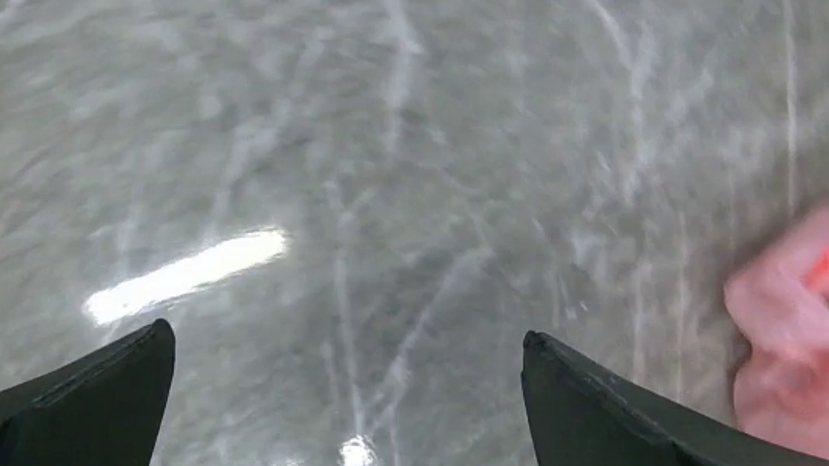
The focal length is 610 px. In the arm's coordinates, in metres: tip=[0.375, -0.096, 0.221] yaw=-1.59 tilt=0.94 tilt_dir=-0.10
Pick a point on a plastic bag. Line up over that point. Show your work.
Plastic bag: pixel (798, 300)
Spot straight below the gripper: (325, 318)
Error right in the image ≈ 0.242 m
Error up in the image ≈ 0.013 m
Image right, in the arm's axes = (cos(yaw), sin(yaw)) = (cos(-1.59), sin(-1.59)) = (-0.019, -1.000)
Image up, in the arm's axes = (-sin(yaw), cos(yaw)) = (1.000, -0.019)
Move = error right * image right + error up * image up = 0.242 * (-0.019, -1.000) + 0.013 * (1.000, -0.019) = (0.008, -0.242) m
Goal = tip + move = (0.375, -0.096) + (0.008, -0.242) = (0.383, -0.338) m
Length of the move = sqrt(0.008^2 + (-0.242)^2) = 0.242 m
Already lined up (within 0.02 m)? 0.242 >= 0.02, so no
